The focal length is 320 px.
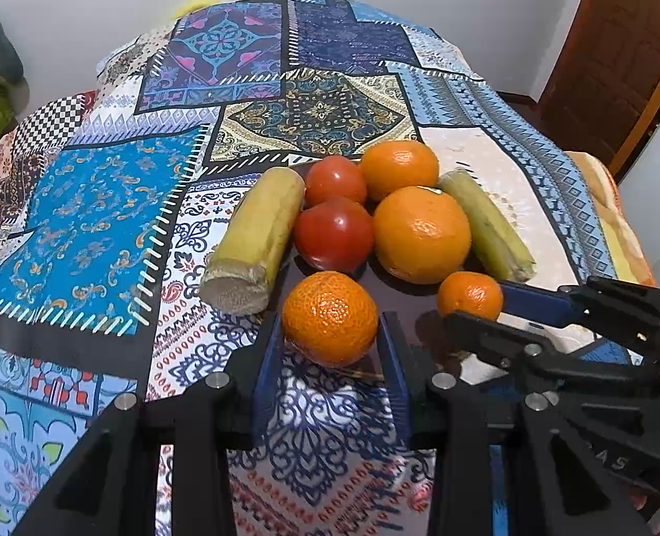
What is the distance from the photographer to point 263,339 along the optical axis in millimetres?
101

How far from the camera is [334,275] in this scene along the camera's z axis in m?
0.12

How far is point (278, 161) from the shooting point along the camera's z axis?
0.872 ft

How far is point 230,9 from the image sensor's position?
0.38m

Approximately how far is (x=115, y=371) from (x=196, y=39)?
46.2cm

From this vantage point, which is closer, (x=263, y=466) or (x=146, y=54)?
(x=263, y=466)

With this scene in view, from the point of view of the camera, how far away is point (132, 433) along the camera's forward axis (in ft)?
0.18

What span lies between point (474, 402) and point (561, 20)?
239.8 cm

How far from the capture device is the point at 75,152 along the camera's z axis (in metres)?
0.29

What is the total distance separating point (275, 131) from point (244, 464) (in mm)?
305

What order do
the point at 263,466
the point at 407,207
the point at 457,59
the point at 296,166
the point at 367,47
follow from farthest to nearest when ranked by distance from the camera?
the point at 457,59 → the point at 367,47 → the point at 296,166 → the point at 407,207 → the point at 263,466

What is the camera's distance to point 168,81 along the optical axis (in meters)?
0.34

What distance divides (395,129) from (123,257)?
314 millimetres

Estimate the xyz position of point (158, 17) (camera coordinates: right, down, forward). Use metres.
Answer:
(-0.685, -0.957, 0.799)

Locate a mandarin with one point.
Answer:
(330, 318)

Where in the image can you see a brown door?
(630, 43)

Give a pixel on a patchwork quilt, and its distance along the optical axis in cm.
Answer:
[90, 218], 21.5 cm

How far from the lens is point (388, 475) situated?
0.14m

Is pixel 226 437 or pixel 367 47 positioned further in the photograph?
pixel 367 47

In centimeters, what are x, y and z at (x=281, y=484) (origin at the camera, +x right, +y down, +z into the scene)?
(-2.4, 10.8, 12.9)
